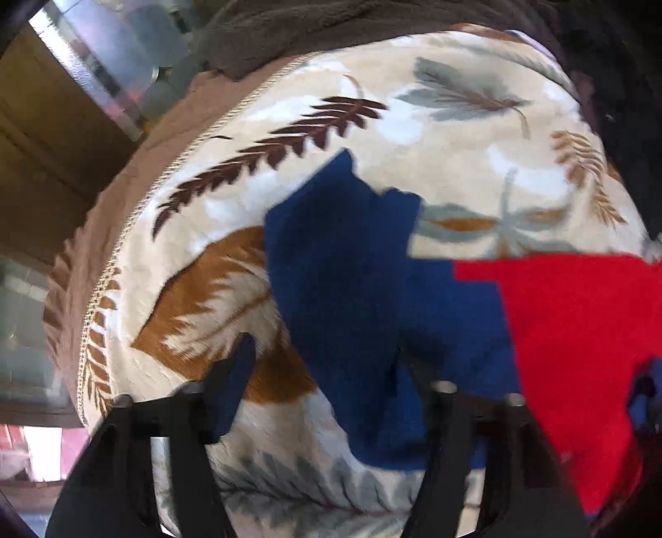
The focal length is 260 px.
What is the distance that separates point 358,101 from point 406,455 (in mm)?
295

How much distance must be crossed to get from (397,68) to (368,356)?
30.2 centimetres

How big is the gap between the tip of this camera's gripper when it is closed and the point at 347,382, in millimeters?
31

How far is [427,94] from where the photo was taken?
20.2 cm

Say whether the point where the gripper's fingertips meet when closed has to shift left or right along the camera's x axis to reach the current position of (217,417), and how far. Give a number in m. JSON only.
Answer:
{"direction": "left", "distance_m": 0.034}

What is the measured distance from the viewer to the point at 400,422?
116 millimetres

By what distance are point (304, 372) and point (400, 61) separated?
33.7 cm

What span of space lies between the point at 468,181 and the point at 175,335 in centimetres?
25.2

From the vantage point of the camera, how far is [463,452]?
4.5 cm

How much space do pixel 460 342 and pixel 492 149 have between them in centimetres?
17.7

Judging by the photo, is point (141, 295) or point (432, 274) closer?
point (432, 274)

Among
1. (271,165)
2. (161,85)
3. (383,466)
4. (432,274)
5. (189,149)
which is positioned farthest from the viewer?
(161,85)

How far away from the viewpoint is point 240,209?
0.188 meters

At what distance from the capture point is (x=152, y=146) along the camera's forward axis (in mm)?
259

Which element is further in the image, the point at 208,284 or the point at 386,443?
the point at 208,284

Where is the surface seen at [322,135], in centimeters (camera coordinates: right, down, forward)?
(0.4, -12.3, 20.9)

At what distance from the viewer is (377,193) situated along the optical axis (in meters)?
0.179

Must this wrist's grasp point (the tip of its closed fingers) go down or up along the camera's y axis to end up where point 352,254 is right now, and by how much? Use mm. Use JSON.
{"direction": "up", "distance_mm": 44}

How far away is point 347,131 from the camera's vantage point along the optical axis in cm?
20.6

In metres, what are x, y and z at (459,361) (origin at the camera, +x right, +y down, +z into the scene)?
(0.080, 0.052, 0.123)

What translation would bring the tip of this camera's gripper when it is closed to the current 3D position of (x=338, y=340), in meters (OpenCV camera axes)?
(0.011, 0.005, 0.009)

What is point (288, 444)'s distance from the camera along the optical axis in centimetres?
12.6

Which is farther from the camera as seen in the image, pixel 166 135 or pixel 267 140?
pixel 166 135

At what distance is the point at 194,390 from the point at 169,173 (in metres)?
0.240

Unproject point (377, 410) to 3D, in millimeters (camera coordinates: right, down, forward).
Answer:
(32, 77, 123)

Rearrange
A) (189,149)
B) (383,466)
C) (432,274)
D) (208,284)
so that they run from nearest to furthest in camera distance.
(383,466), (432,274), (208,284), (189,149)

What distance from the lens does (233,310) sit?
0.519ft
